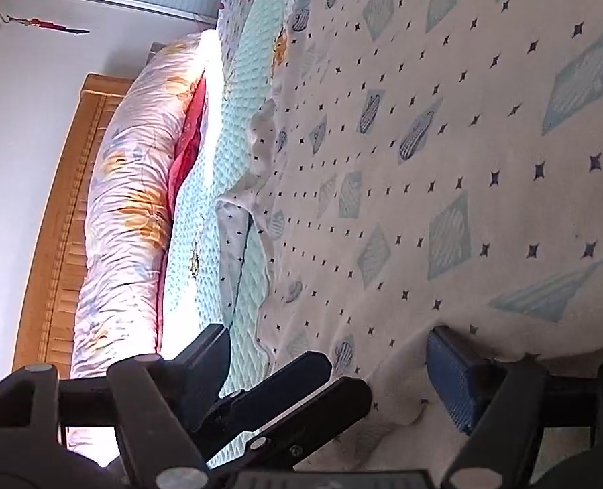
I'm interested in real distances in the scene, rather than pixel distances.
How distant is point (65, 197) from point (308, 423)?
6.033 ft

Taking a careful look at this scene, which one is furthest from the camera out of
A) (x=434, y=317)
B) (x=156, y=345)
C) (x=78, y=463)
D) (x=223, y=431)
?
(x=156, y=345)

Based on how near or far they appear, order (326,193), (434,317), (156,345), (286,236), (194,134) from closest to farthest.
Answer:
(434,317), (326,193), (286,236), (156,345), (194,134)

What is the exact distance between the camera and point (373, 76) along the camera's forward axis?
0.274m

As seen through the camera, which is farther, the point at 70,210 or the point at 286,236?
the point at 70,210

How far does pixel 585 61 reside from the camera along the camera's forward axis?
0.118 metres

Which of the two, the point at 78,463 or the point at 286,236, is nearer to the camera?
the point at 78,463

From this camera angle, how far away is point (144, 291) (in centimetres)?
130.4

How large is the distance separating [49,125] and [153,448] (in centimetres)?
235.8

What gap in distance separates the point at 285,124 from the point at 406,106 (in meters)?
0.239

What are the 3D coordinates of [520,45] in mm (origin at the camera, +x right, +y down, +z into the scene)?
(74, -67, 148)

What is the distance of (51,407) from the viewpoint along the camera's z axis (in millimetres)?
75

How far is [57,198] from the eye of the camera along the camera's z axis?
175.6cm

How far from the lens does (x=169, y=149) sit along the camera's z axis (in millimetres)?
1533

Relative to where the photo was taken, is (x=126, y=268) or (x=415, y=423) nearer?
(x=415, y=423)

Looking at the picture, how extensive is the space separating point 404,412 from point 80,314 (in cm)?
135.3

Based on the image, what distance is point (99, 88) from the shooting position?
2.039 meters

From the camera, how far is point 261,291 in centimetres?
45.9

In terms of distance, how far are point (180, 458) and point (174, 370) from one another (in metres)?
0.040

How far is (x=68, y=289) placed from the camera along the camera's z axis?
1.629 m

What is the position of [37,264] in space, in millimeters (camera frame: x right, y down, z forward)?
(-948, 83, 1624)

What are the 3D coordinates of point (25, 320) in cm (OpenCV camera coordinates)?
(-95.3, 27.1, 152.6)

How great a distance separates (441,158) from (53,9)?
2913 millimetres
